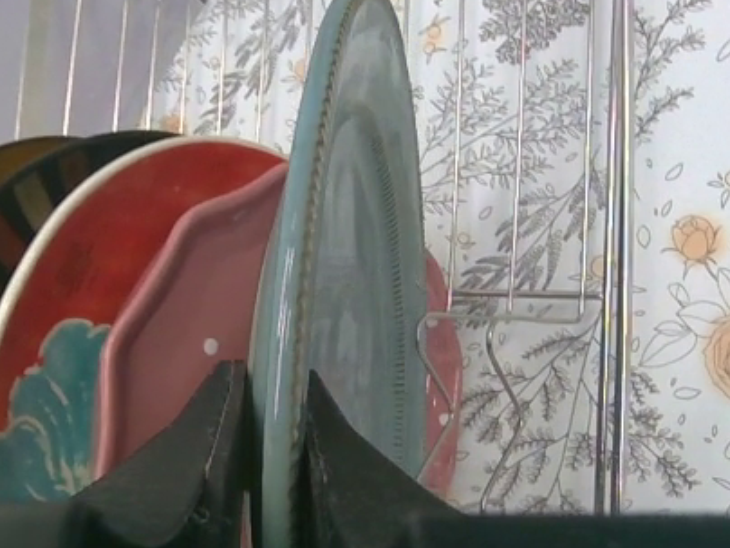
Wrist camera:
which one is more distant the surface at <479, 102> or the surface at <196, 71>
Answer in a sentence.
Between the surface at <479, 102> and the surface at <196, 71>, the object deeper in the scene is the surface at <196, 71>.

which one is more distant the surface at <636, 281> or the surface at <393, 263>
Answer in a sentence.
Between the surface at <636, 281> and the surface at <393, 263>, the object deeper in the scene is the surface at <636, 281>.

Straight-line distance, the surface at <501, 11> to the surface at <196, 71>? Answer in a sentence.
Going straight from the surface at <501, 11> to the surface at <196, 71> covers 7.7 in.

